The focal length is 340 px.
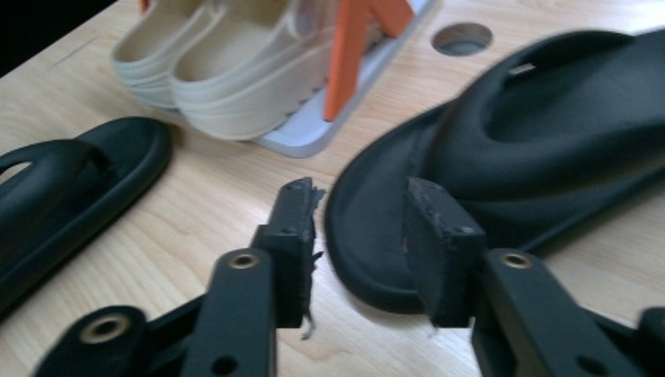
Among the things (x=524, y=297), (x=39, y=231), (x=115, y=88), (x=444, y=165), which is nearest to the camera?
(x=524, y=297)

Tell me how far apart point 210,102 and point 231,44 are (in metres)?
0.077

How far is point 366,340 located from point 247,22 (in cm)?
25.7

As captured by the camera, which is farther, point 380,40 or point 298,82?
point 380,40

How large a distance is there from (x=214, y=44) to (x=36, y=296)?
0.221 m

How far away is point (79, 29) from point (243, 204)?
494 mm

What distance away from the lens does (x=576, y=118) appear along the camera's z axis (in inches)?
7.20

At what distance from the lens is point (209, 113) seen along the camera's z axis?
0.233 meters

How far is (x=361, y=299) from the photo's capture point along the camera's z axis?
0.552 ft

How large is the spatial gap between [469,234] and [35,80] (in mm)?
575

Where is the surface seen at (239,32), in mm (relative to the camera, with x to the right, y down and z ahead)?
(-77, -129, 281)

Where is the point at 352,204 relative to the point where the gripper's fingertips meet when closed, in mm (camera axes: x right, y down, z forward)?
(3, 3, 81)

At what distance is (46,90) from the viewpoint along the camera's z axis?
0.418 metres

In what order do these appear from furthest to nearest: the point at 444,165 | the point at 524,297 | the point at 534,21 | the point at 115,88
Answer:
1. the point at 115,88
2. the point at 534,21
3. the point at 444,165
4. the point at 524,297

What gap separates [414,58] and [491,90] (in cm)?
13.8

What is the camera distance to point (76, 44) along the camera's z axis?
48.1 centimetres

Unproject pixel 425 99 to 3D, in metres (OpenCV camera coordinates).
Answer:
(0.071, -0.067, 0.259)

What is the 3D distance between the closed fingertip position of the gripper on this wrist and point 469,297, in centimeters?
4.5

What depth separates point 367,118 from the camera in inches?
10.27

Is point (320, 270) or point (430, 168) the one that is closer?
point (430, 168)

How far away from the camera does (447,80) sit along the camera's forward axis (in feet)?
0.871

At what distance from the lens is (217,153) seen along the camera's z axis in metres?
0.277

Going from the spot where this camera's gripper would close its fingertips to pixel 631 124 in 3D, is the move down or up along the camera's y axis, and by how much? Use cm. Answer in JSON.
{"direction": "up", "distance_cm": 3.1}

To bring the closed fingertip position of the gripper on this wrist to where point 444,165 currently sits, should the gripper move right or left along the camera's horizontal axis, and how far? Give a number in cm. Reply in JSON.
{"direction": "right", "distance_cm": 4.4}

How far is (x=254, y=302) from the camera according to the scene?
0.196 feet

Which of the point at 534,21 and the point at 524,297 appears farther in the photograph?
the point at 534,21

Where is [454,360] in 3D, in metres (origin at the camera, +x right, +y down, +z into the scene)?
(0.056, 0.080, 0.157)
